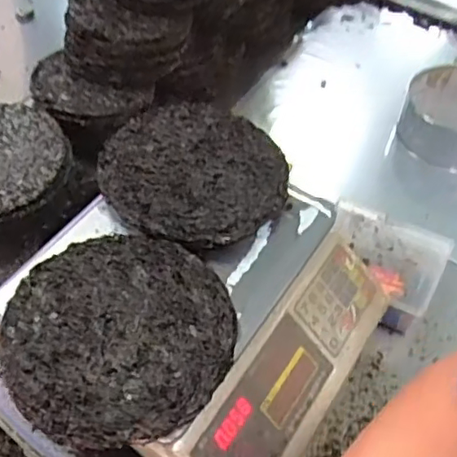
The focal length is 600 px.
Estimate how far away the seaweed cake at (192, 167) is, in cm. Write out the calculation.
Edge pixels: (96, 176), (289, 176)
Actual span: about 21.5 cm
Span in the image = 289 - 96 = 193 px
Depth = focal length * actual span / span in the image = 600 * 21.5 / 193 = 66.8 cm
